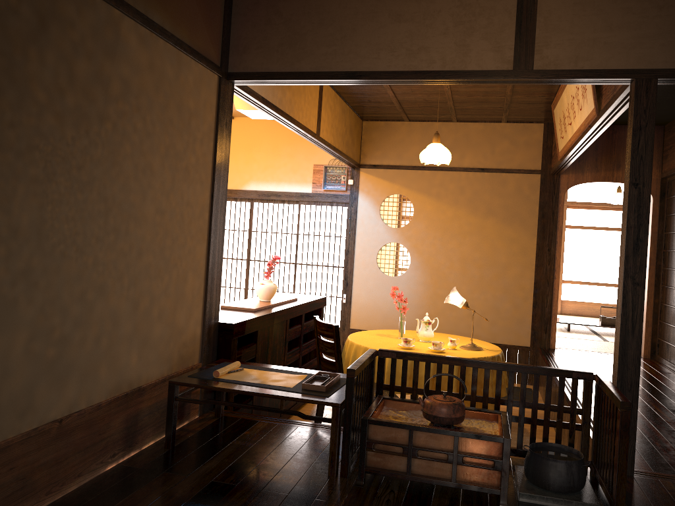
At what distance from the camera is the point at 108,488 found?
7.90 ft

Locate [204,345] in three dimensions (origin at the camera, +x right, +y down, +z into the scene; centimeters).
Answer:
(-78, 64, 343)

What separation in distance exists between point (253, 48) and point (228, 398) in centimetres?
213

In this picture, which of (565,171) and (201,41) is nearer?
(201,41)

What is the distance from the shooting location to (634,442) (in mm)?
2928

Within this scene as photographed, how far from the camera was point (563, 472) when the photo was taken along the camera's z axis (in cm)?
254

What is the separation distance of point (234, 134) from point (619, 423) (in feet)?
20.5

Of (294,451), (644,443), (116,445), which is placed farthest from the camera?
(644,443)

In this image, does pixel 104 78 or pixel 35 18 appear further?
pixel 104 78

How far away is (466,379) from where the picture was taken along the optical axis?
444 centimetres

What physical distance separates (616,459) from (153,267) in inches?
88.5

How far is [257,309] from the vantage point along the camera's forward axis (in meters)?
4.27

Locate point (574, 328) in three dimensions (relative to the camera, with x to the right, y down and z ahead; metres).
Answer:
(3.54, 1.38, 8.74)

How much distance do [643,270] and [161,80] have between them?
2571 mm

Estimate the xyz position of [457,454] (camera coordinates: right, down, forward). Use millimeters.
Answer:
(511, 935, 2495)

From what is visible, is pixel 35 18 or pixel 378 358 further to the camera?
pixel 378 358

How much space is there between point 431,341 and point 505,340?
6.83 feet

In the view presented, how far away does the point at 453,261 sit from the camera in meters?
6.99

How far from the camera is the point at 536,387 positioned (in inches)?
119

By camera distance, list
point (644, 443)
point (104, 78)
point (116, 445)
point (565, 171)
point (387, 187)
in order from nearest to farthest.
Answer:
point (104, 78) < point (116, 445) < point (644, 443) < point (565, 171) < point (387, 187)

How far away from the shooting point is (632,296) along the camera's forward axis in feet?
9.67

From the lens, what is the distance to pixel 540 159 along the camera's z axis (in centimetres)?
677

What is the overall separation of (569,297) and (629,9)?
41.3 feet
